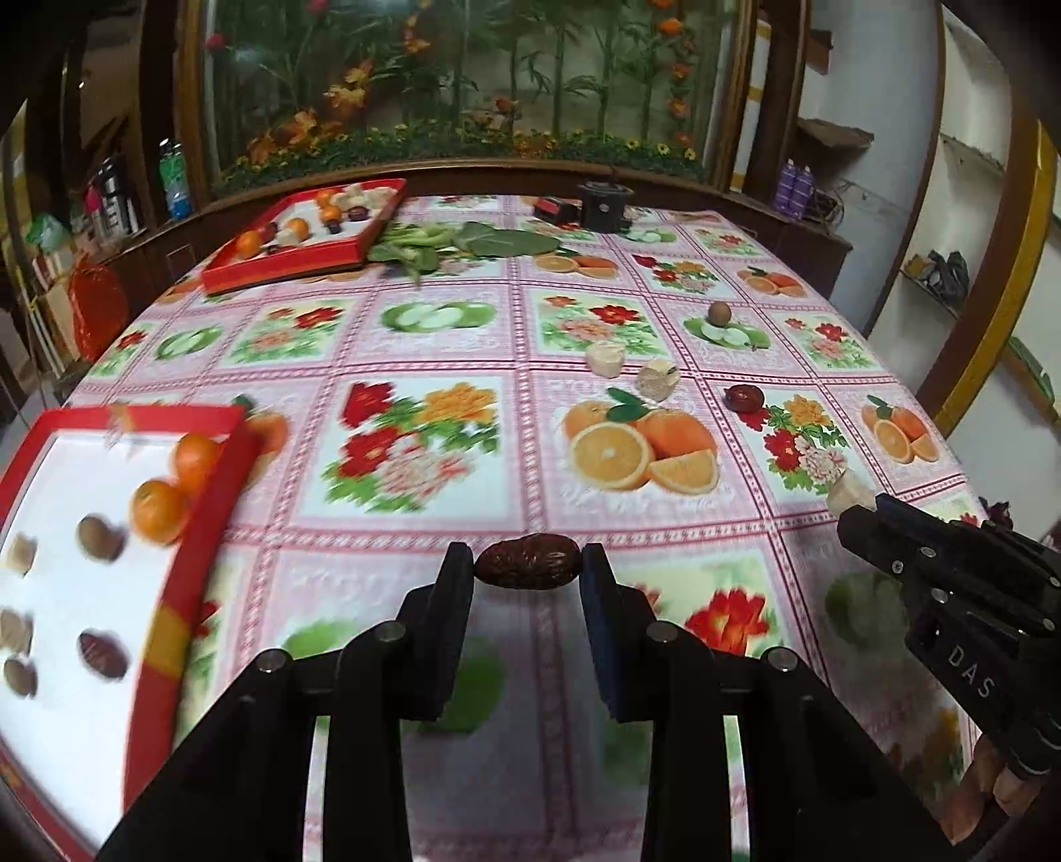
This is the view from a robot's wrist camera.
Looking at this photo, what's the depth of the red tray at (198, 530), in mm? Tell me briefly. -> From where the picture was taken, the red tray at (198, 530) is about 123 mm away.
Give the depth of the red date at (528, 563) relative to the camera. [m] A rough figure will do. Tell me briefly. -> Seen from the camera, the red date at (528, 563) lies at a depth of 0.11 m.
